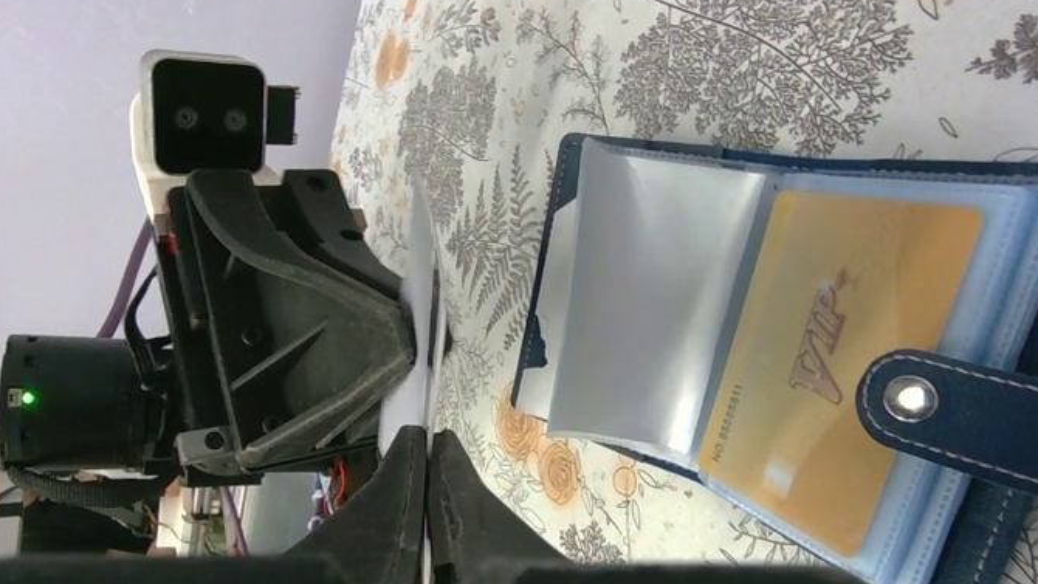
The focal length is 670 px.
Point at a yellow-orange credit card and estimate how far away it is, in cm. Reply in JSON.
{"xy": [863, 261], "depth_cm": 16.3}
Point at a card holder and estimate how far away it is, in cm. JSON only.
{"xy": [1000, 428], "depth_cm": 12.7}
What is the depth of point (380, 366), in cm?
15.8
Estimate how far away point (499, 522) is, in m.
0.09
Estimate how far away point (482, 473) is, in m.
0.35
